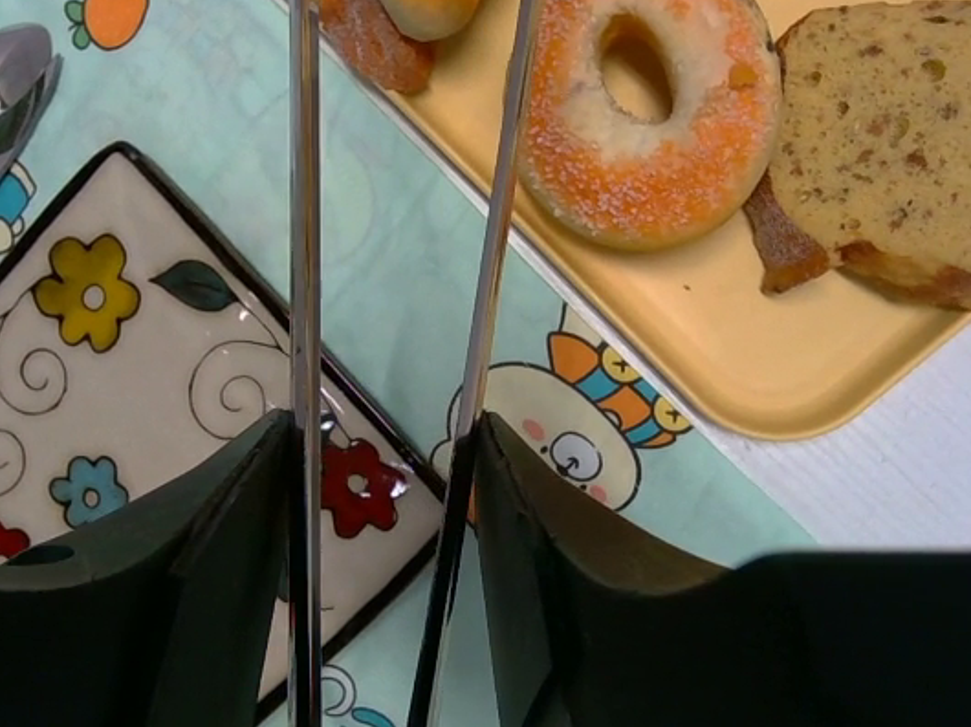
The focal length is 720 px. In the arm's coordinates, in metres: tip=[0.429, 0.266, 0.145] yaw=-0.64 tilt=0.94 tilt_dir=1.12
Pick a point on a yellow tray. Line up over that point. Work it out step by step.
Yellow tray: pixel (786, 367)
Where the gripper would land: (479, 405)
Gap right in the picture ~ 0.106 m
Gap up in the picture ~ 0.015 m
Picture right, in the arm's axes = (cos(yaw), sin(yaw)) = (cos(-0.64), sin(-0.64)) = (0.802, -0.597)
Picture up, in the arm's axes = (-sin(yaw), cos(yaw)) = (0.597, 0.802)
Move = gap right * picture right + gap up * picture up = 0.106 * (0.802, -0.597) + 0.015 * (0.597, 0.802) = (0.094, -0.051) m
Target = tip + move = (0.429, 0.266) + (0.094, -0.051) = (0.523, 0.215) m
Length of the move = sqrt(0.094**2 + (-0.051)**2) = 0.107 m
Lined up to begin with (within 0.02 m)? 0.107 >= 0.02, so no
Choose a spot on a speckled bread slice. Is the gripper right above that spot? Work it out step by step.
Speckled bread slice: pixel (880, 187)
Where the gripper would land: (479, 405)
Gap right in the picture ~ 0.125 m
Gap up in the picture ~ 0.068 m
Picture right, in the arm's axes = (cos(yaw), sin(yaw)) = (cos(-0.64), sin(-0.64)) = (0.802, -0.597)
Picture up, in the arm's axes = (-sin(yaw), cos(yaw)) = (0.597, 0.802)
Move = gap right * picture right + gap up * picture up = 0.125 * (0.802, -0.597) + 0.068 * (0.597, 0.802) = (0.141, -0.020) m
Target = tip + move = (0.429, 0.266) + (0.141, -0.020) = (0.570, 0.246) m
Length of the move = sqrt(0.141**2 + (-0.020)**2) = 0.142 m
Lined up (within 0.02 m)? 0.142 >= 0.02, so no
